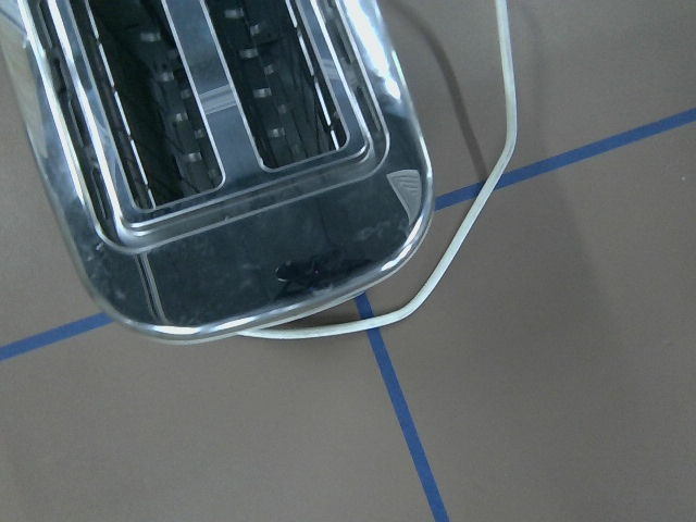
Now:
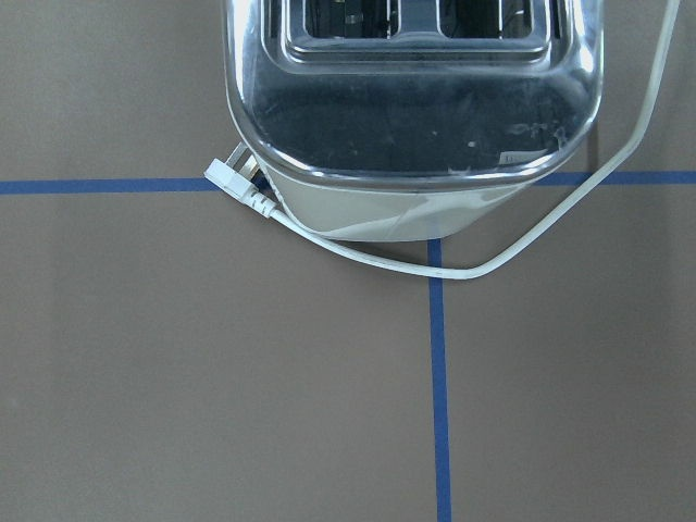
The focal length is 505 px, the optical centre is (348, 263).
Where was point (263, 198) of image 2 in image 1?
hidden
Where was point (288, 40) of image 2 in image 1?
[122, 218]
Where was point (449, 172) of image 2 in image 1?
[314, 293]
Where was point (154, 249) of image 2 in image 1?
[95, 390]
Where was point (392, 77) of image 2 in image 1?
[231, 224]
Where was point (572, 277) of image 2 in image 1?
[496, 285]
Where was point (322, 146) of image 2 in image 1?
[187, 310]
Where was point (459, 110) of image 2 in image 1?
[304, 234]
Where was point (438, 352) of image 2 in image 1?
[396, 397]
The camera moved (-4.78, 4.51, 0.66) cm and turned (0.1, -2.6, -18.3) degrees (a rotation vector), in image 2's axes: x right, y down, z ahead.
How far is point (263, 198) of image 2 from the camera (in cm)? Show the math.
Same point in image 1: hidden, so can't triangulate
Depth by eye ≈ 36.4 cm
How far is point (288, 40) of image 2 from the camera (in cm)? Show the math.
Same point in image 1: (122, 218)
Lens distortion: small
Corrected for the turn = (122, 218) rotated by (-0.1, 2.6, 18.3) degrees = (173, 156)
Parallax in y = 156 - 40 = 116 px
Pixels from centre = 156 - 263 = -107 px
Depth = (focal length * move down - pixels from centre * move ahead) / parallax = (505 * 4.51 - (-107) * 0.66) / 116 = (2277.55 - (-70.62)) / 116 = 2348.17 / 116 = 20.2 cm
